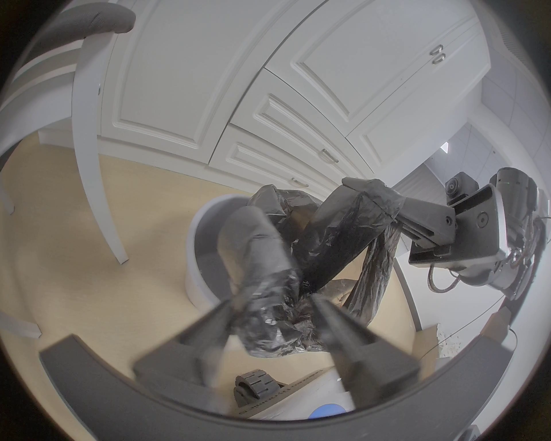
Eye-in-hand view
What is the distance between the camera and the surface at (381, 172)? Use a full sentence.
Measured from the camera, the surface at (381, 172) is 747 mm away.
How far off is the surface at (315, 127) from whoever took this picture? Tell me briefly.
The depth of the surface at (315, 127) is 454 mm.
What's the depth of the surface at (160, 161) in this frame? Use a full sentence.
Looking through the camera, the surface at (160, 161) is about 427 mm away.
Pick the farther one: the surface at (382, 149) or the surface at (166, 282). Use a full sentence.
As for the surface at (382, 149) and the surface at (166, 282), the farther away is the surface at (382, 149).
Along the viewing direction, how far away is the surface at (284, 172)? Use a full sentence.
The surface at (284, 172) has a depth from the camera of 615 mm.
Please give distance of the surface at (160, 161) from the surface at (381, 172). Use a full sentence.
Between the surface at (160, 161) and the surface at (381, 172), the distance is 1094 mm.
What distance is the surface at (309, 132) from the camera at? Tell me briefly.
The surface at (309, 132) sits 466 mm from the camera.
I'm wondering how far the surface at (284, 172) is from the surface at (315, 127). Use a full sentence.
Measured in 3D, the distance from the surface at (315, 127) to the surface at (284, 172) is 222 mm.
